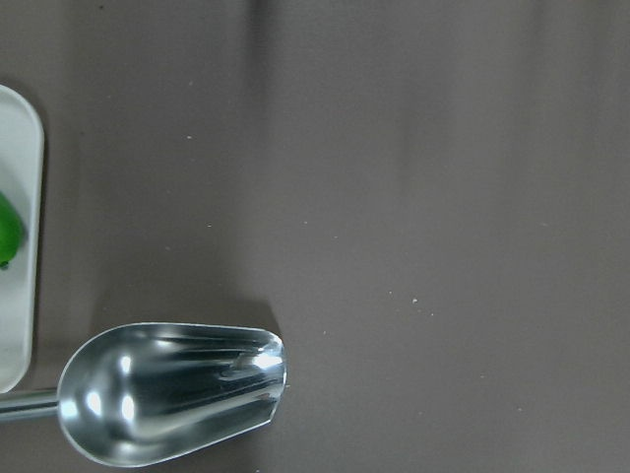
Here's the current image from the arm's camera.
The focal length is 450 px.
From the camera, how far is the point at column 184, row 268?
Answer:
332 millimetres
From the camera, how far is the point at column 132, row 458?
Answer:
303 millimetres
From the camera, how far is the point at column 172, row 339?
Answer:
315 millimetres
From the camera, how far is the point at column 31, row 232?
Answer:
320 millimetres
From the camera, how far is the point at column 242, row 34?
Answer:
316 millimetres
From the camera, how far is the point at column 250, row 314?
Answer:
337 millimetres
